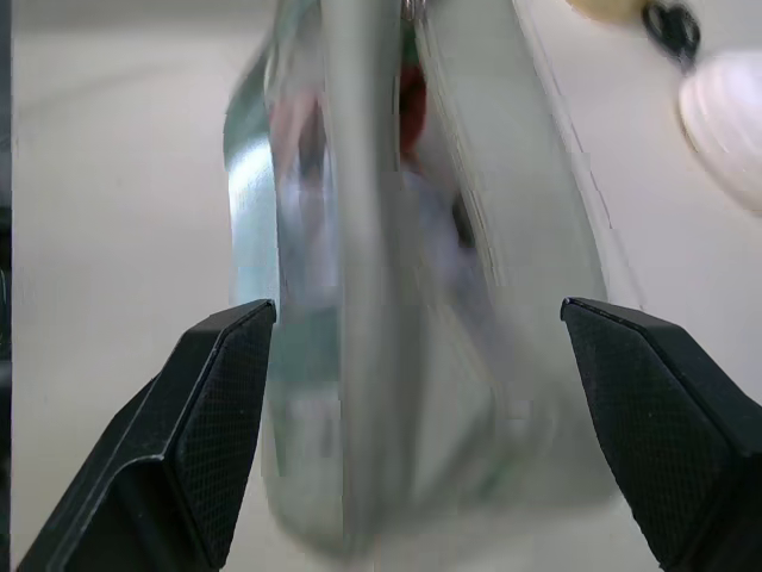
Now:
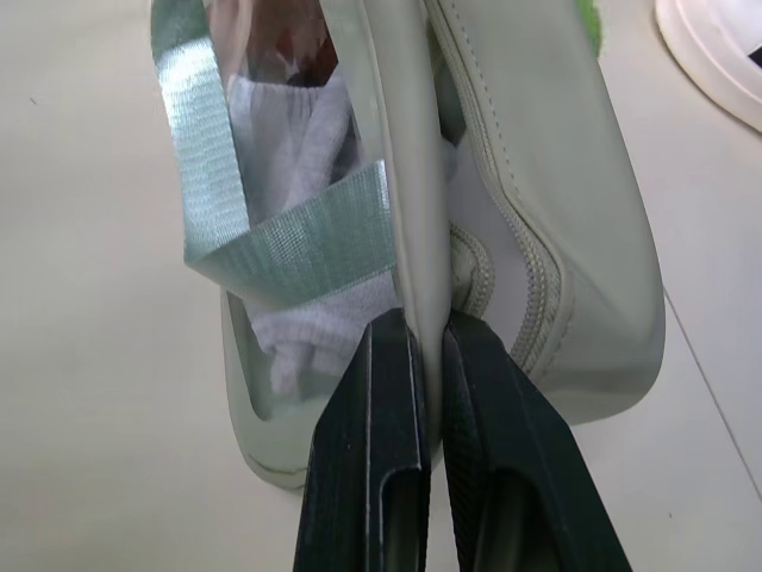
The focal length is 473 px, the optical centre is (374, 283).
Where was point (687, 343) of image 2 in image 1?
hidden
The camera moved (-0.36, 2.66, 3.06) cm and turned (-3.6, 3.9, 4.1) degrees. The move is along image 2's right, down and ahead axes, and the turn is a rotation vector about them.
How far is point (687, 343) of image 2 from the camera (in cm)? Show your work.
Match in image 1: hidden, so can't triangulate
Estimated depth ≈ 29.9 cm
